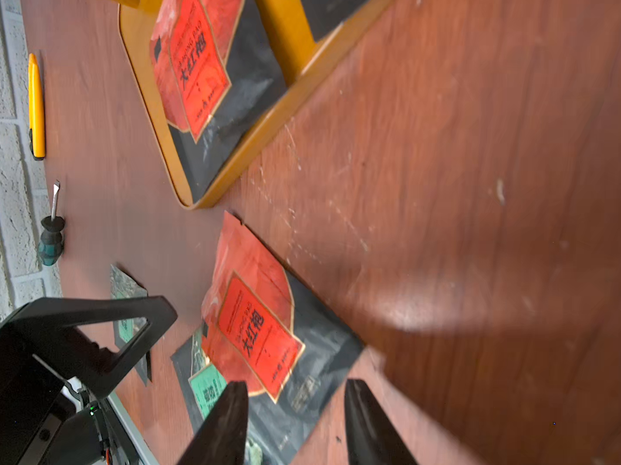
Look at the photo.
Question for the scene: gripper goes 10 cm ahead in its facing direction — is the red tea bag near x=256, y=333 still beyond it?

No.

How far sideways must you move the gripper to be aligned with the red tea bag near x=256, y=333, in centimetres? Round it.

It comes to 2 cm to the left.

